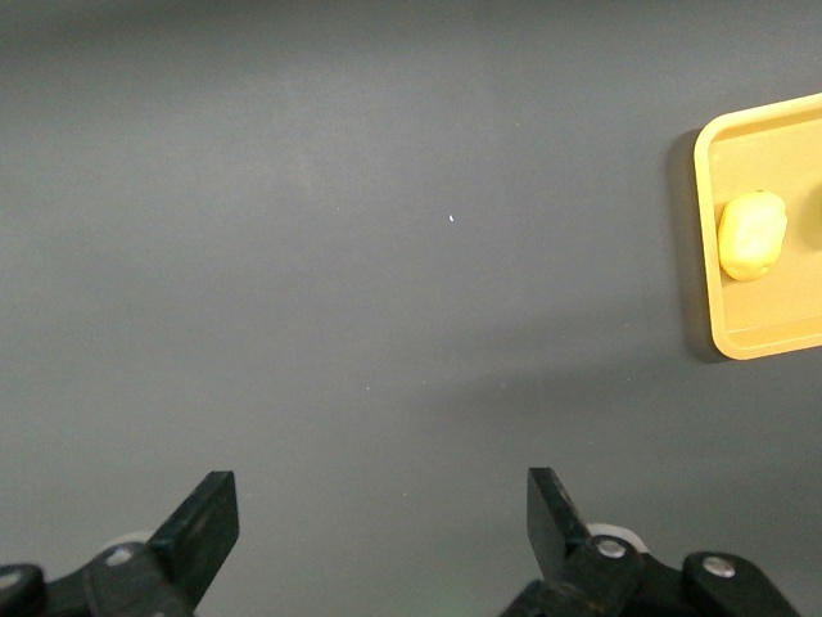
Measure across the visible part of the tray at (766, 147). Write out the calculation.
Actual size ≈ 25.6 cm
Opposite edges: (758, 108), (758, 356)
Size in pixels = 356 − 108 = 248 px
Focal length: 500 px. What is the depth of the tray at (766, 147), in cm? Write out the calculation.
Depth = focal length × actual size ÷ size in pixels = 500 × 25.6 ÷ 248 = 51.6 cm
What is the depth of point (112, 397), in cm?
59.1
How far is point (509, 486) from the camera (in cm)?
59.8
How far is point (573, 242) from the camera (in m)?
0.548
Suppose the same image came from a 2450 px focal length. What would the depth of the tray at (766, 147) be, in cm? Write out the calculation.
Depth = focal length × actual size ÷ size in pixels = 2450 × 25.6 ÷ 248 = 252.9 cm
